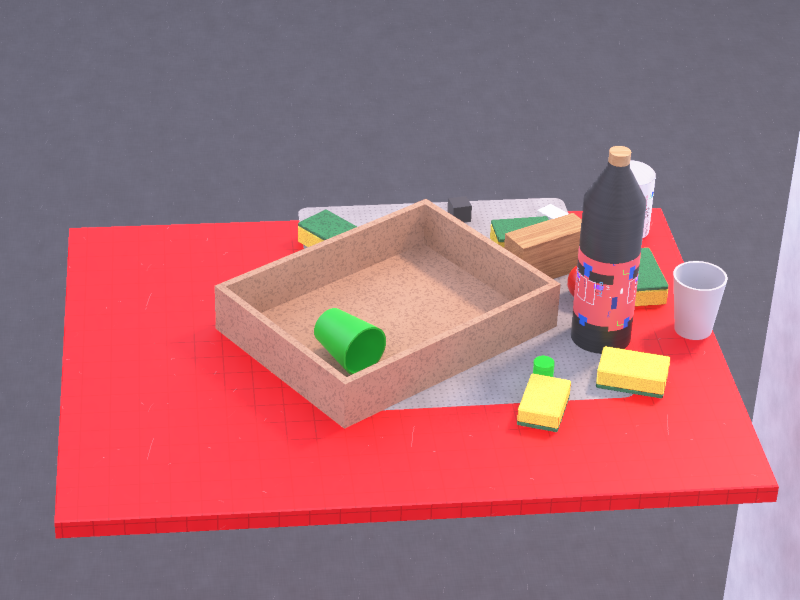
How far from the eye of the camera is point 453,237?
300.0cm

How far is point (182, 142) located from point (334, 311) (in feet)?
7.85

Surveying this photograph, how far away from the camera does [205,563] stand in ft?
12.31

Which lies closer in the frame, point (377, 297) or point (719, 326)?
point (377, 297)

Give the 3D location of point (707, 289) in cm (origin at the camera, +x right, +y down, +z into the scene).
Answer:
(44.0, -1.5, 281.8)

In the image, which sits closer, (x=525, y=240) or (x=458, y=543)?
(x=525, y=240)

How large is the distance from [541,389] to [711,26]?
3253mm

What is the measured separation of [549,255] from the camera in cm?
296.9

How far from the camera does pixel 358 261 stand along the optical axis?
298.5 cm

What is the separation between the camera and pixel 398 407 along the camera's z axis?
8.923 feet

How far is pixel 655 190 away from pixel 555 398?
7.674 ft

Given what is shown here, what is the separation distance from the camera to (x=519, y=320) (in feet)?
9.28

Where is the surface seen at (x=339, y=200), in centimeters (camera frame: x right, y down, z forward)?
(-15.0, -24.7, 487.6)

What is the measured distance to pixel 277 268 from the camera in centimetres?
287.5

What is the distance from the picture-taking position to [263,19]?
5.70m

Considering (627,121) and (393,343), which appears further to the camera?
(627,121)

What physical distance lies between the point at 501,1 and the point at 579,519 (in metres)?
2.36
